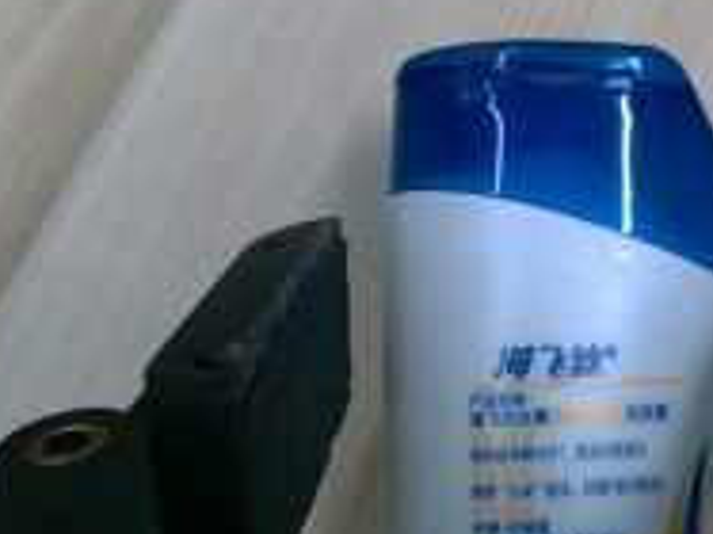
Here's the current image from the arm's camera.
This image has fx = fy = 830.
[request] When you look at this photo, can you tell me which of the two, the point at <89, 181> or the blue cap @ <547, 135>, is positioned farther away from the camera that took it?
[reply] The point at <89, 181>.
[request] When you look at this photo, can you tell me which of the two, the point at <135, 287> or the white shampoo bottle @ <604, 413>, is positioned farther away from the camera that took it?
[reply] The point at <135, 287>.
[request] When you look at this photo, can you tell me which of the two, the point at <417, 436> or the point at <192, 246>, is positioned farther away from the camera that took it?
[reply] The point at <192, 246>.
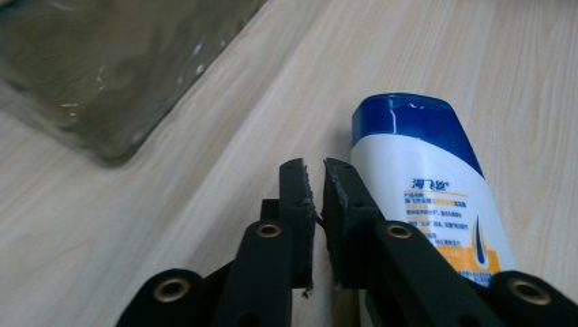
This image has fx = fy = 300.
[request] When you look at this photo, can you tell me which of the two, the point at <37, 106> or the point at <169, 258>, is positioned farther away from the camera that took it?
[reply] The point at <169, 258>.
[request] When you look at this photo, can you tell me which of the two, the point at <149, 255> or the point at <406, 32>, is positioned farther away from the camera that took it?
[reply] The point at <406, 32>.
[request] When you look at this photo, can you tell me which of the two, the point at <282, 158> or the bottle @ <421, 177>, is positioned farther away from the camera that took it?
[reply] The point at <282, 158>.
